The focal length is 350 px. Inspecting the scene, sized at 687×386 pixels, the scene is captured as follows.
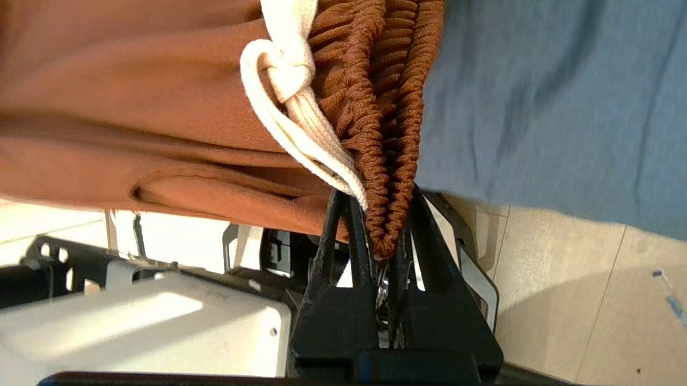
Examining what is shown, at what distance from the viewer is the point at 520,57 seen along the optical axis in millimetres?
169

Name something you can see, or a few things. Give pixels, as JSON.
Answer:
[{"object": "drawstring", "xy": [300, 123]}]

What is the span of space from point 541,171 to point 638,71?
0.058 meters

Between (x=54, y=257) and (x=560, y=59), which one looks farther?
(x=54, y=257)

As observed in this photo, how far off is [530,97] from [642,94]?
44 millimetres

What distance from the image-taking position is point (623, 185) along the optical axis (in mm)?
165

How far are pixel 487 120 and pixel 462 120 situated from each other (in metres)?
0.013

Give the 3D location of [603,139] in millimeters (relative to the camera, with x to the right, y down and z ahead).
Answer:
(122, -26, 163)

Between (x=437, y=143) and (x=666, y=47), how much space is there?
0.344 ft

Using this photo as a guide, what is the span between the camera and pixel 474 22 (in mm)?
174

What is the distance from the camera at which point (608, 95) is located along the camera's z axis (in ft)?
0.514

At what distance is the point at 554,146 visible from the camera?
6.84 inches

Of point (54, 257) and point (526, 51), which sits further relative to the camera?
point (54, 257)

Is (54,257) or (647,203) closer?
(647,203)

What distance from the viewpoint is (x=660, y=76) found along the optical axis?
0.480ft

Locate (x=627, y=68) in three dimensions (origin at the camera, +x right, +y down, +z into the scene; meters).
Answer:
(0.123, -0.055, 0.150)

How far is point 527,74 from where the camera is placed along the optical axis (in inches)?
6.68

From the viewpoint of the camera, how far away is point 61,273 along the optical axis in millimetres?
474
